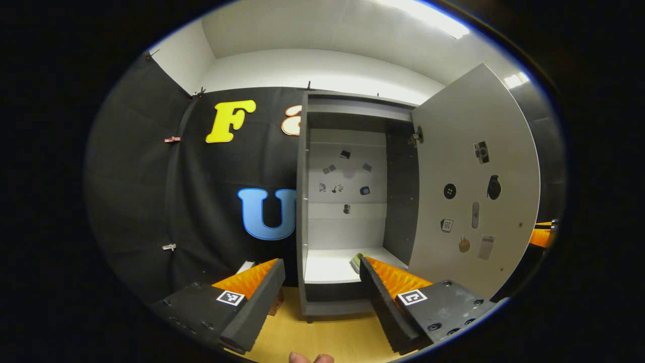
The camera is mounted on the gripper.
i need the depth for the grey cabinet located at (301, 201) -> Close to 39.4 centimeters.
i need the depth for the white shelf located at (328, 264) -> Close to 52.4 centimeters.
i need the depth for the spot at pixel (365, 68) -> Close to 93.1 centimeters.
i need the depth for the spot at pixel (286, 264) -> Close to 79.0 centimeters.
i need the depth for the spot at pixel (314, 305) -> Close to 44.7 centimeters.
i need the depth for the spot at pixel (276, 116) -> Close to 83.7 centimeters.
